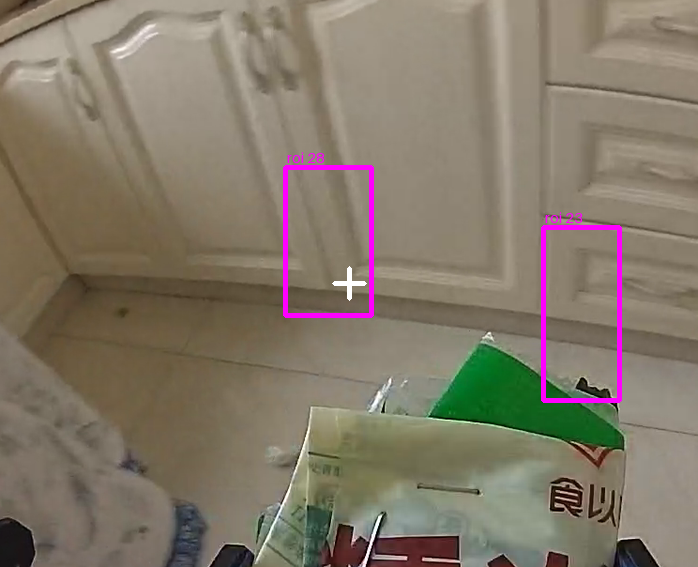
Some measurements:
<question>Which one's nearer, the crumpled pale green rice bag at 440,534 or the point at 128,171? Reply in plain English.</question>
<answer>Pretty sure it's the crumpled pale green rice bag at 440,534.</answer>
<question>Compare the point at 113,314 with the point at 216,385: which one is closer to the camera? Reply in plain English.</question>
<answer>The point at 216,385 is the nearer one.</answer>
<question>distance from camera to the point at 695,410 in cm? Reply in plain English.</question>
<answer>Looks like 82.1 centimetres.</answer>
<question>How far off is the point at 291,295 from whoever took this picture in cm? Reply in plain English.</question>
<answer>117.3 centimetres, roughly.</answer>
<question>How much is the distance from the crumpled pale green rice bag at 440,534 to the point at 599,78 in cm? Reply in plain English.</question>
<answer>About 67.8 centimetres.</answer>
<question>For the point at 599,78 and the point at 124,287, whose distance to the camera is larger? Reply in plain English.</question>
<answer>The point at 124,287 is deeper.</answer>
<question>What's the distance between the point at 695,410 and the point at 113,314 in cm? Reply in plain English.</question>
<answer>I get 125.5 centimetres.</answer>
